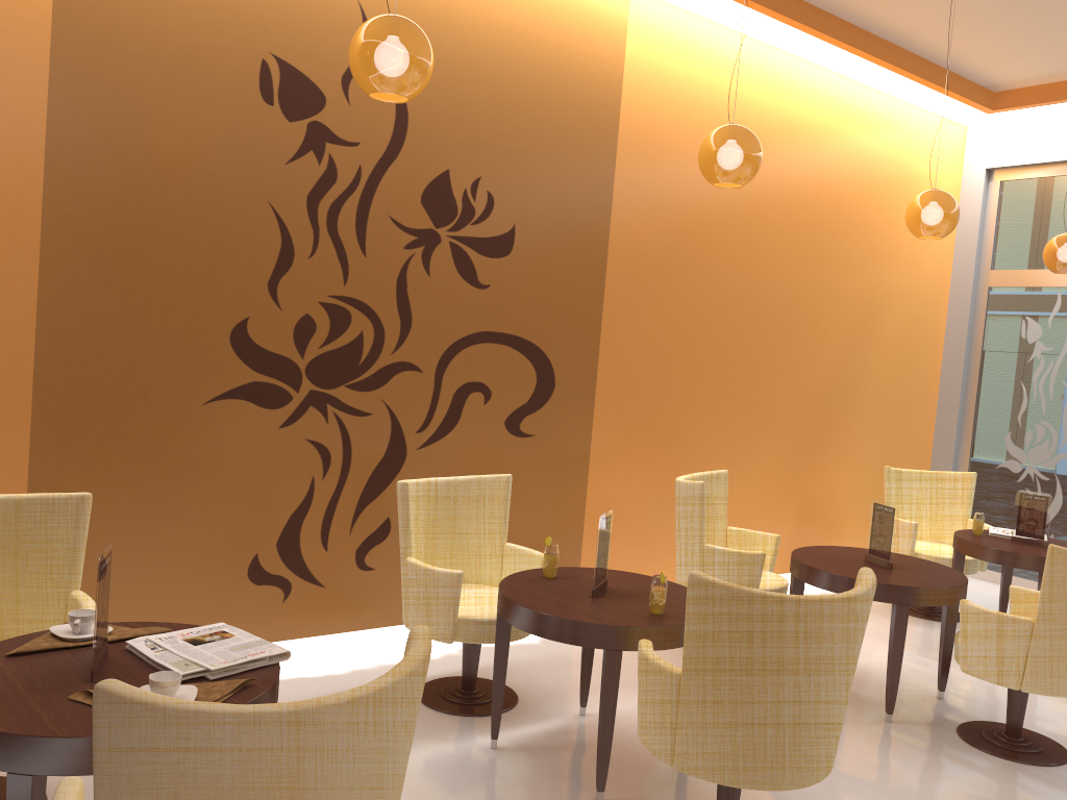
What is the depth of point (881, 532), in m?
4.829
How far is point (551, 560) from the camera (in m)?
3.976
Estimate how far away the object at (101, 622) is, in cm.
256.4
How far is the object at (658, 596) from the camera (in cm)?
357.7
